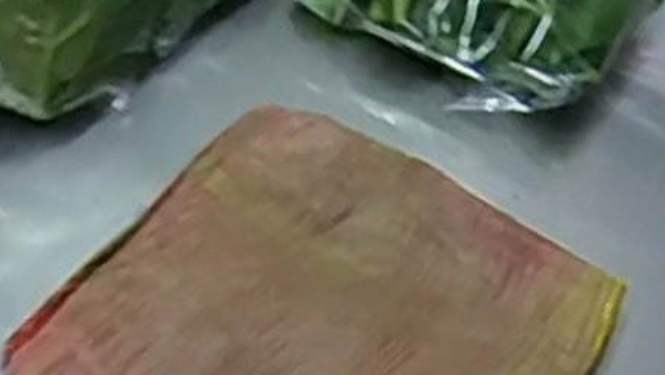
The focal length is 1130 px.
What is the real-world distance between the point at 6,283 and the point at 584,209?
40.0cm

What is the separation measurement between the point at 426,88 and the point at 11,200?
0.285 meters

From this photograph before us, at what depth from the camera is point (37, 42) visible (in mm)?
680

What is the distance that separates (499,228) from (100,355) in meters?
0.238

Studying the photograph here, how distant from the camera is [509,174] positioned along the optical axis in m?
0.770

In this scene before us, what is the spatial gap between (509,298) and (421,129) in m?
0.201

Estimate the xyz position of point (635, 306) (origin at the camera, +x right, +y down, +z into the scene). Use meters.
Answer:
(0.174, 0.068, 0.639)

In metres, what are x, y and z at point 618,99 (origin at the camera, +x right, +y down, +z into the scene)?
(0.202, -0.062, 0.782)

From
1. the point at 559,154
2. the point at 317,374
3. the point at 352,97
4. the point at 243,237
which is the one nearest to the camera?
the point at 317,374

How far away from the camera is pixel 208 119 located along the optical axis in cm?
92.5

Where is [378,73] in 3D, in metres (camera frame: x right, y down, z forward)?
(0.033, -0.081, 0.792)

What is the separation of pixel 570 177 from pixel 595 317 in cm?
14.5

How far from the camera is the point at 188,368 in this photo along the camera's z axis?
1.934 ft

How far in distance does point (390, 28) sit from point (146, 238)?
219 mm

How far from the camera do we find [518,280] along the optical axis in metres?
0.638

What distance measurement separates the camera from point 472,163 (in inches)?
31.02

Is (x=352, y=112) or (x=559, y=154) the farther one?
(x=352, y=112)

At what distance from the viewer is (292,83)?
0.846m

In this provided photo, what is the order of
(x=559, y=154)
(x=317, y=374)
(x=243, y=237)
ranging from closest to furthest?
(x=317, y=374) < (x=243, y=237) < (x=559, y=154)

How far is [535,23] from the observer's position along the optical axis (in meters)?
0.746

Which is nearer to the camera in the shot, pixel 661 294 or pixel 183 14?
pixel 661 294

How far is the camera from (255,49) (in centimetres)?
83.7

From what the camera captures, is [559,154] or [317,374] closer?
[317,374]
